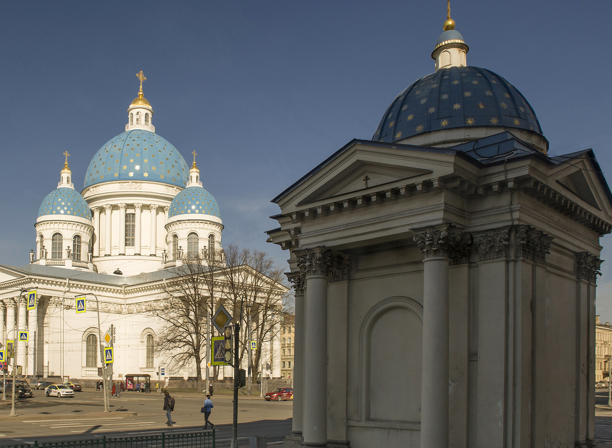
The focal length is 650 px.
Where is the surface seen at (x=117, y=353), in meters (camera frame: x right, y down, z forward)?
(-21.69, 14.98, 74.10)

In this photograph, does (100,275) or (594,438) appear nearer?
(594,438)

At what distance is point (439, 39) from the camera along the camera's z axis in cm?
2429

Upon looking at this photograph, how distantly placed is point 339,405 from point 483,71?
37.9 ft

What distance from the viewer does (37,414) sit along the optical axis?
113ft

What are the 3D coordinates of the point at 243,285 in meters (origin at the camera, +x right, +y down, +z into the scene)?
(-5.21, 5.10, 53.71)

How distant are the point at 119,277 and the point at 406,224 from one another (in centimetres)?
6669

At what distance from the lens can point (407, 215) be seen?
1539 cm

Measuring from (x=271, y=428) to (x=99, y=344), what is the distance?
4050 cm

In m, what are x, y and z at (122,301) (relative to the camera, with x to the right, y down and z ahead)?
(-21.51, 9.06, 75.52)

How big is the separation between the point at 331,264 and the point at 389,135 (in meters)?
5.29

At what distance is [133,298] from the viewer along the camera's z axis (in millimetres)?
75003

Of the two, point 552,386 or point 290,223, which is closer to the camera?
point 552,386

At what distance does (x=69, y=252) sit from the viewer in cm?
7733

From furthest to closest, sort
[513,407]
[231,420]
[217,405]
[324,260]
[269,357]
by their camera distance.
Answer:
[269,357] → [217,405] → [231,420] → [324,260] → [513,407]

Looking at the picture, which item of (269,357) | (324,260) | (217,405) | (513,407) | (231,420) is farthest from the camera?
(269,357)

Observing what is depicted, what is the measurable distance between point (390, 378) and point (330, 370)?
72.6 inches

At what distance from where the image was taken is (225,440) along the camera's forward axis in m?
21.7

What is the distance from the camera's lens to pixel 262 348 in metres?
64.2

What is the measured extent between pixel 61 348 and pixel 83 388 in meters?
5.58

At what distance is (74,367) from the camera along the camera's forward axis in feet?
233

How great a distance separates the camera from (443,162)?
576 inches
